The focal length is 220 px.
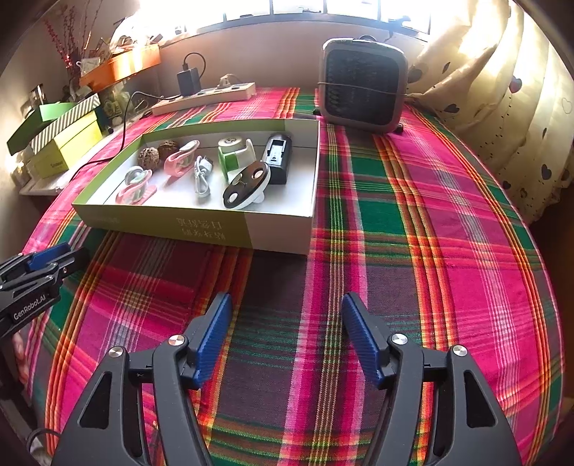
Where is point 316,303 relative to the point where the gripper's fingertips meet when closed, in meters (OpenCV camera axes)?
(0.017, 0.000, -0.005)

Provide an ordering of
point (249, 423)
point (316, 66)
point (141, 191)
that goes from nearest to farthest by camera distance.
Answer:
point (249, 423) → point (141, 191) → point (316, 66)

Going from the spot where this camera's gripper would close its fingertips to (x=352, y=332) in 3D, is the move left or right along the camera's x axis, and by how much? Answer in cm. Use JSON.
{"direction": "right", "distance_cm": 3.1}

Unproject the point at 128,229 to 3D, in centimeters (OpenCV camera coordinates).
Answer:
(-13.6, -0.9, 15.6)

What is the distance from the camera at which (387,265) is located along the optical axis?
13.7 cm

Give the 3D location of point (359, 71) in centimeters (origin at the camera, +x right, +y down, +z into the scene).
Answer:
(9.2, -20.8, 20.2)

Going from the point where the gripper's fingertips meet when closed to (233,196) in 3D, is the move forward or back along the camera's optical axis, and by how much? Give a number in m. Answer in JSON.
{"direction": "forward", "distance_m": 0.036}

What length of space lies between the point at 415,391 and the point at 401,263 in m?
0.10

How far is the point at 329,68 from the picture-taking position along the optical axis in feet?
0.70

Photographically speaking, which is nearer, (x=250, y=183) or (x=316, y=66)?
(x=250, y=183)

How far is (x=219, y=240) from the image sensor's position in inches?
5.66

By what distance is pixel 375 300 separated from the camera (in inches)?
4.82

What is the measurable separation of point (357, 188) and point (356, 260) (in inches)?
3.06

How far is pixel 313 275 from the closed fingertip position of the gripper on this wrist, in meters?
0.02

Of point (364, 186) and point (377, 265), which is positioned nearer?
point (377, 265)

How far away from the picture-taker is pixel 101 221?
15.6 centimetres

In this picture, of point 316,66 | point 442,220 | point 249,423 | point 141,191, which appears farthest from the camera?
point 316,66

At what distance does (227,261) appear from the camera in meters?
0.14

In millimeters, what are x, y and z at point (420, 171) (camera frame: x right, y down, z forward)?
(153, -79, 208)

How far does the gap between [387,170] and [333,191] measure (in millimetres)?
78

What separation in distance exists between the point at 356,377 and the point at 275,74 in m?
0.65

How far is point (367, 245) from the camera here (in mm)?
148

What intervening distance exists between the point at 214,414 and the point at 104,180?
0.843ft

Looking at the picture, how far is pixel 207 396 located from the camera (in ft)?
0.30

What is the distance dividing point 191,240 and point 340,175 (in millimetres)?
144

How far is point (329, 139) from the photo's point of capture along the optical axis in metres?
0.25

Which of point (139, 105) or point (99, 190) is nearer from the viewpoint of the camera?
point (99, 190)
